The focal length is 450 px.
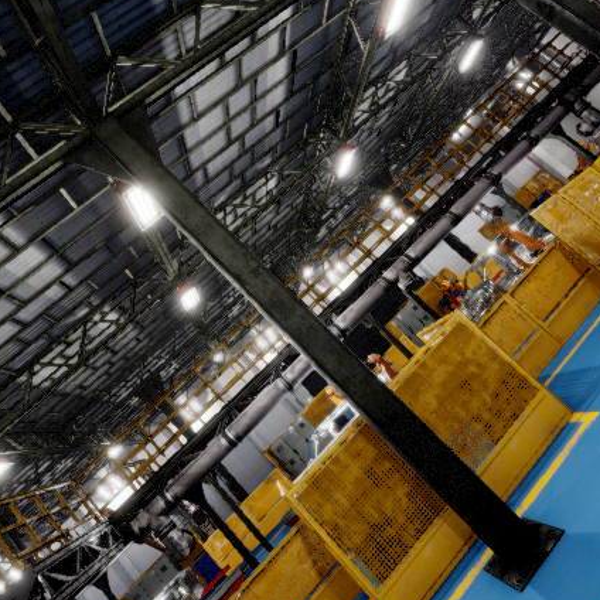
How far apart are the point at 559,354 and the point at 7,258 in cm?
1139

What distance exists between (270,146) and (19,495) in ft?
37.7

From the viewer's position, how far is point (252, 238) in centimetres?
2012

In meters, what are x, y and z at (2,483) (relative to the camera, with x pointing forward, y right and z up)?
(18.69, -12.63, -7.69)

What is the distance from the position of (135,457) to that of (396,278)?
92.4ft

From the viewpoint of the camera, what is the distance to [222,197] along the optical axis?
14.6 meters

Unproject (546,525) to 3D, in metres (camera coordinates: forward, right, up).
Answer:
(5.75, 2.89, -2.64)

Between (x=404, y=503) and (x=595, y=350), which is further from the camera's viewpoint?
(x=595, y=350)

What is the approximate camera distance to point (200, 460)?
11.2 metres

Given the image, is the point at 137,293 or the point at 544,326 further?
the point at 137,293

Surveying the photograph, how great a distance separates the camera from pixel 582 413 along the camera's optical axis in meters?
7.14

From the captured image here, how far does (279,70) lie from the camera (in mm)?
11430

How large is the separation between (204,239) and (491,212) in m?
15.8

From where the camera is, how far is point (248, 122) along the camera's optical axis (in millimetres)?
12213

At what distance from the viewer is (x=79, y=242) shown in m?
10.4

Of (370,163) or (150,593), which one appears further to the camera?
(370,163)

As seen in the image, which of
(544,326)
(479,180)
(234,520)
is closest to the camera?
(544,326)

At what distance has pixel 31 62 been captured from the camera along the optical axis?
20.3ft

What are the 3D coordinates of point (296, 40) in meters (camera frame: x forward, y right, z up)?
(11.00, -0.12, 6.52)

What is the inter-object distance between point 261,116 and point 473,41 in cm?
1089

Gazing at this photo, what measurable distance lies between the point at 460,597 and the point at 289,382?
6556mm

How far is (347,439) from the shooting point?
6.93m

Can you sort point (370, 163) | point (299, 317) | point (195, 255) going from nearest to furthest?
1. point (299, 317)
2. point (195, 255)
3. point (370, 163)
